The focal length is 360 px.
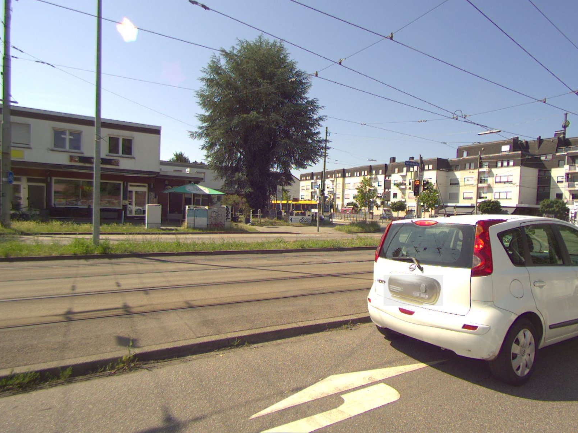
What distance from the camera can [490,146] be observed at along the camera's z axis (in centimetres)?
6913

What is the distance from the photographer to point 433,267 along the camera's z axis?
11.4ft

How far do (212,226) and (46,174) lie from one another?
499 inches

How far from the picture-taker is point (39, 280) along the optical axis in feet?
21.1

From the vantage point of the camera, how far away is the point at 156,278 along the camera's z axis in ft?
23.3

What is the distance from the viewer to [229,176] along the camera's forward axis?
121ft

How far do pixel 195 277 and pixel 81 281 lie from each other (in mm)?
2075

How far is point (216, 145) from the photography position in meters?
40.1

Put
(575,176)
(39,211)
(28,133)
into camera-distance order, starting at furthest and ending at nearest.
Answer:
(575,176) → (28,133) → (39,211)

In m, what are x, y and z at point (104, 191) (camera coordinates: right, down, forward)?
(-16.10, -2.12, 30.85)

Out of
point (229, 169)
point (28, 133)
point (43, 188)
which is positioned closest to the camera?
point (28, 133)

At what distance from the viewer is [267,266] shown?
9.01 meters

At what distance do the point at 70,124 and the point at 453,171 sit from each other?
68400 mm

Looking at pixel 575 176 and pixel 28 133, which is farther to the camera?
pixel 575 176

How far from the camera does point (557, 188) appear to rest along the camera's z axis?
2449 inches

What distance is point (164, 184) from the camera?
30.0 metres

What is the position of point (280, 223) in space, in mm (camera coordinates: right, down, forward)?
(-707, 570, 28212)

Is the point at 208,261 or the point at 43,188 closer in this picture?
the point at 208,261

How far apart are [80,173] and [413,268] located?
91.1ft

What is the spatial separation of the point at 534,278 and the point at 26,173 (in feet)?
95.5

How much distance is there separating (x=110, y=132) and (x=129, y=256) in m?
18.7

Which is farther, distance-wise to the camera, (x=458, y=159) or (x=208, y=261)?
(x=458, y=159)

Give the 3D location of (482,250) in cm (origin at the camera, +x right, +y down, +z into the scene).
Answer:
(174, 30, 323)
